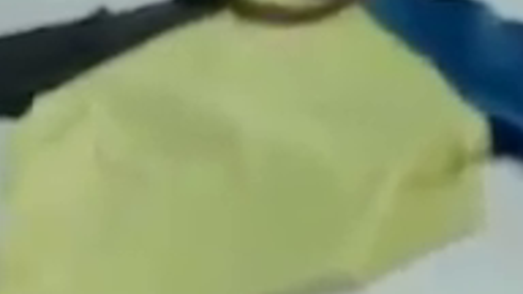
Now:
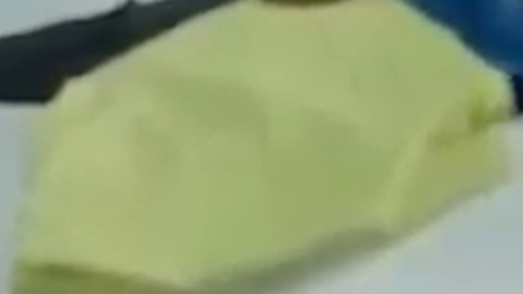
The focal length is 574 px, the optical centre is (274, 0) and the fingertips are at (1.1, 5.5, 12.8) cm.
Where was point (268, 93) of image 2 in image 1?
[241, 122]
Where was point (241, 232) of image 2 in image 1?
[208, 276]
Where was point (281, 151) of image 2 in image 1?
[253, 186]
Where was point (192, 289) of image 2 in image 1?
out of view
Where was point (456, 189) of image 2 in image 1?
[430, 236]
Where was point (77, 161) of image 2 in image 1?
[46, 188]
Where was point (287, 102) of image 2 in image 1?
[260, 132]
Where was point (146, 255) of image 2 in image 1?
out of view
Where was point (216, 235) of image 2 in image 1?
[184, 277]
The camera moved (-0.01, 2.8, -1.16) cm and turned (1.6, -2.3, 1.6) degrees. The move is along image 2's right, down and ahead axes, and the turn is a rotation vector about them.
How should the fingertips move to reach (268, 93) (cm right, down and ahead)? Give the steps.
In image 1: (241, 122)
Lens distortion: small
With the camera's turn undone = (241, 122) rotated by (-1.6, 2.3, -1.6) degrees = (268, 139)
Parallax in y = 139 - 93 = 46 px
Pixels from centre = 139 - 0 = 139 px
Depth = (focal length · move down - pixels from centre · move ahead) / parallax = (574 · 2.8 - 139 · (-1.16)) / 46 = (1607.2 - (-161.24)) / 46 = 1768.44 / 46 = 38.4 cm
Right of the camera = (x - centre x) · depth / focal length = (268 - 274) · 38.4 / 574 = -0.4 cm
Down from the camera = (y - centre y) · depth / focal length = (93 - 0) · 38.4 / 574 = 6.2 cm
From the fingertips = (right, down, depth) - fingertips = (-0.4, 6.2, 38.4) - (1.1, 5.5, 12.8) = (-1.5, 0.7, 25.6) cm
Between the fingers? no
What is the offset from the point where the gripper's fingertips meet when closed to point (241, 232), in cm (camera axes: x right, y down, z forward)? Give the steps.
In image 1: (208, 276)
Lens distortion: too large to triangulate
Estimated depth ≈ 27.6 cm
Right of the camera ≈ -1.7 cm
Down from the camera ≈ 11.9 cm
From the fingertips = (right, down, depth) - fingertips = (-1.7, 11.9, 27.6) - (1.1, 5.5, 12.8) = (-2.8, 6.4, 14.8) cm
Between the fingers? no
